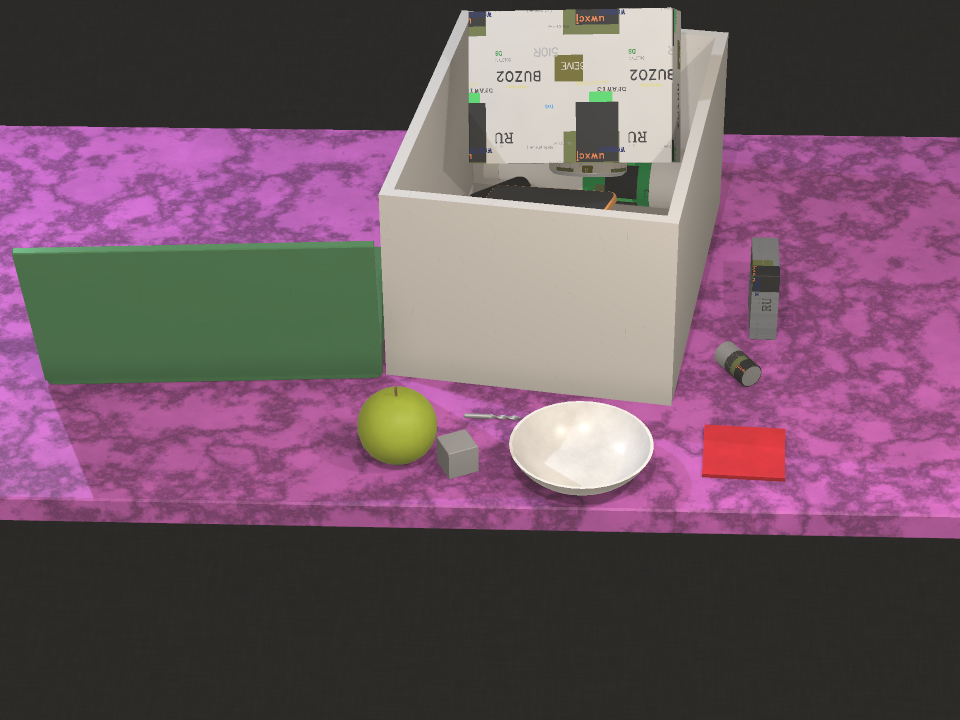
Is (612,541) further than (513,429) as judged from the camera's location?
Yes

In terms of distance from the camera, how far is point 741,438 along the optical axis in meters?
2.478

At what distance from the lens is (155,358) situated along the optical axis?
8.336ft

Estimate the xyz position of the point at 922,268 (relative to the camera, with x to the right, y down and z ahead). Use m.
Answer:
(0.489, -0.101, 2.734)

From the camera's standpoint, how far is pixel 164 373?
8.410ft

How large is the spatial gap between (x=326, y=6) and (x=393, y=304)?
8.435 ft

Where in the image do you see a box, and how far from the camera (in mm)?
[763, 288], 2587 mm

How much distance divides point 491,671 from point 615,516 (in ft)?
3.394

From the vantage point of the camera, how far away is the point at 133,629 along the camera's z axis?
3.472 m

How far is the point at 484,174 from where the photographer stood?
9.203 feet

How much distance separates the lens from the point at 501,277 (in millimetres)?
2483

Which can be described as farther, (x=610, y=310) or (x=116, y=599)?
(x=116, y=599)

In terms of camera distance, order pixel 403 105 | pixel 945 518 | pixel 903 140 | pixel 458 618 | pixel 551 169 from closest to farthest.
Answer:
pixel 945 518 < pixel 551 169 < pixel 903 140 < pixel 458 618 < pixel 403 105

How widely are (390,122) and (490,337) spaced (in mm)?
2141

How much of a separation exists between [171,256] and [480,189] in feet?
1.872

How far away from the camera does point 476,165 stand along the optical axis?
9.426ft

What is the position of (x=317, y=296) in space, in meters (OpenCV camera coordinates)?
(-0.162, -0.063, 2.459)

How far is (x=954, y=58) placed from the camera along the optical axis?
479.4 cm

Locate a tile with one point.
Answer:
(744,453)
